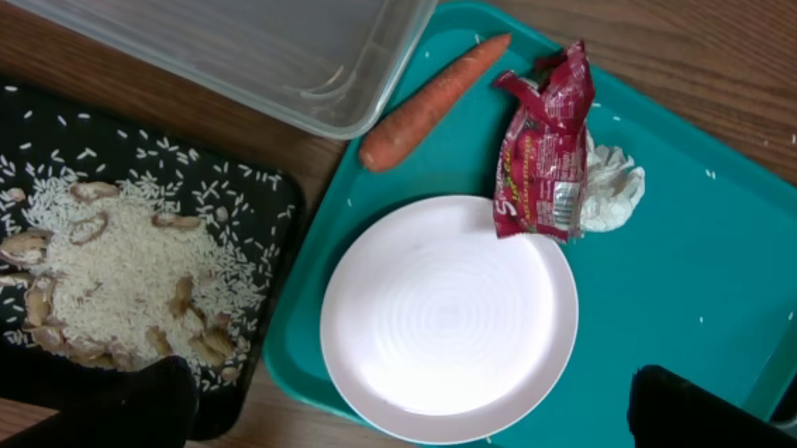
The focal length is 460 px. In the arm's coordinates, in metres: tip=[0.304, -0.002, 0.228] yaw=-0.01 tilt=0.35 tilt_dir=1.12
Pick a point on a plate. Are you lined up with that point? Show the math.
Plate: at (451, 306)
Going straight down, the gripper lands at: (361, 221)
Error right in the image ≈ 0.065 m
Error up in the image ≈ -0.063 m
Image right, in the arm's axes = (cos(yaw), sin(yaw)) = (cos(-0.01), sin(-0.01)) = (1.000, -0.010)
Image up, in the arm's axes = (-sin(yaw), cos(yaw)) = (0.010, 1.000)
Move = error right * image right + error up * image up = 0.065 * (1.000, -0.010) + (-0.063) * (0.010, 1.000) = (0.064, -0.064) m
Target = tip + move = (0.304, -0.002) + (0.064, -0.064) = (0.368, -0.066) m
Length of the move = sqrt(0.064^2 + (-0.064)^2) = 0.091 m
Lined up (within 0.02 m)? 0.091 >= 0.02, so no
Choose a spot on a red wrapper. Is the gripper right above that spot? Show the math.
Red wrapper: at (542, 168)
Going straight down, the gripper lands at: (361, 221)
Error right in the image ≈ 0.120 m
Error up in the image ≈ 0.039 m
Image right, in the arm's axes = (cos(yaw), sin(yaw)) = (cos(-0.01), sin(-0.01)) = (1.000, -0.010)
Image up, in the arm's axes = (-sin(yaw), cos(yaw)) = (0.010, 1.000)
Move = error right * image right + error up * image up = 0.120 * (1.000, -0.010) + 0.039 * (0.010, 1.000) = (0.120, 0.038) m
Target = tip + move = (0.304, -0.002) + (0.120, 0.038) = (0.424, 0.036) m
Length of the move = sqrt(0.120^2 + 0.038^2) = 0.126 m
Lined up (within 0.02 m)? 0.126 >= 0.02, so no
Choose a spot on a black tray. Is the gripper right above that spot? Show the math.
Black tray: at (13, 372)
Going straight down, the gripper lands at: (361, 221)
Error right in the image ≈ -0.227 m
Error up in the image ≈ -0.097 m
Image right, in the arm's axes = (cos(yaw), sin(yaw)) = (cos(-0.01), sin(-0.01)) = (1.000, -0.010)
Image up, in the arm's axes = (-sin(yaw), cos(yaw)) = (0.010, 1.000)
Move = error right * image right + error up * image up = -0.227 * (1.000, -0.010) + (-0.097) * (0.010, 1.000) = (-0.228, -0.095) m
Target = tip + move = (0.304, -0.002) + (-0.228, -0.095) = (0.076, -0.097) m
Length of the move = sqrt((-0.228)^2 + (-0.095)^2) = 0.247 m
Lined up (within 0.02 m)? 0.247 >= 0.02, so no
